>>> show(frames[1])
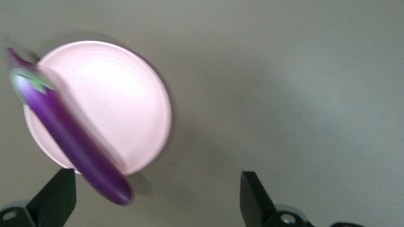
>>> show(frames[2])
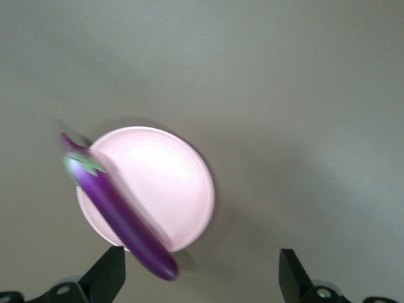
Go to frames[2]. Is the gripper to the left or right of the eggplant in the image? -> right
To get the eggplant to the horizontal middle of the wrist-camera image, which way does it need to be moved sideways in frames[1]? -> right
